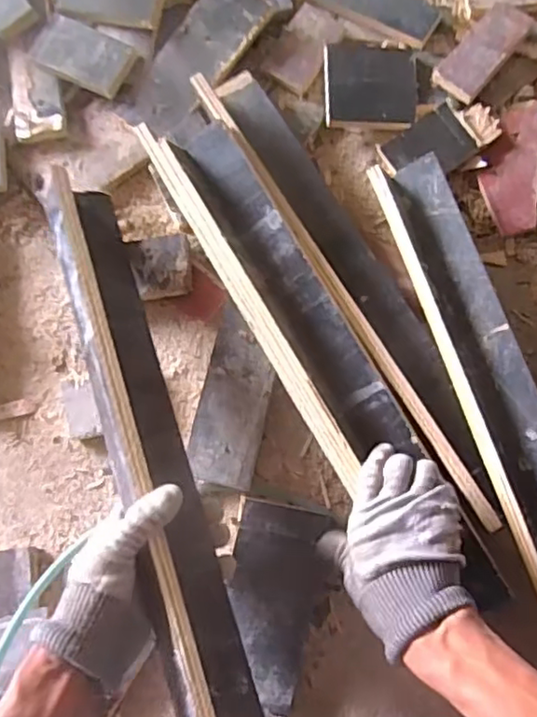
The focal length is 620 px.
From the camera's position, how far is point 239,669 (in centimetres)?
46.8

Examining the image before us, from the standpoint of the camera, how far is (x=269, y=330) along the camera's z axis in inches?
21.99

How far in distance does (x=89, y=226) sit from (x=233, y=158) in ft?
0.479

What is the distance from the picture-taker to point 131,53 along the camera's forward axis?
2.242ft

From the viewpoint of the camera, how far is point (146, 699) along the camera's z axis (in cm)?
56.6

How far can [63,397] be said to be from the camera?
0.640m

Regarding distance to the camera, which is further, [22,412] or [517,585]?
[22,412]

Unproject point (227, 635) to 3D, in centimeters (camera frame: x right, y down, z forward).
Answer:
(-3.1, 21.7, 47.6)

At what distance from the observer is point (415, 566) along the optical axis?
449 mm

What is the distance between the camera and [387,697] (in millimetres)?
544

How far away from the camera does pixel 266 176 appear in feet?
1.991

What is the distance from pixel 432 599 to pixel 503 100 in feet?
1.755

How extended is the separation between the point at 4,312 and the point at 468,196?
0.496 m

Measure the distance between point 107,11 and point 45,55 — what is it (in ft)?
0.265

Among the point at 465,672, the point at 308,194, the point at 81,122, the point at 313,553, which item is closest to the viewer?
the point at 465,672

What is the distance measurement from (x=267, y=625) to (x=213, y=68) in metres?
0.556

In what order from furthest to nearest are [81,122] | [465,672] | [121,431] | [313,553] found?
[81,122] → [313,553] → [121,431] → [465,672]

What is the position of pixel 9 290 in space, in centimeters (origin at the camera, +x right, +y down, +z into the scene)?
(-26.3, -6.7, 67.8)

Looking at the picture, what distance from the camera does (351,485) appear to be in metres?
0.527

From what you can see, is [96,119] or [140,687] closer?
[140,687]

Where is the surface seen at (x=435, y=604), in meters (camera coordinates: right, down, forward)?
(0.121, 0.178, 0.427)

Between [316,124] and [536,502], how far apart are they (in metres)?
0.444

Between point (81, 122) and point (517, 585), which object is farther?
point (81, 122)
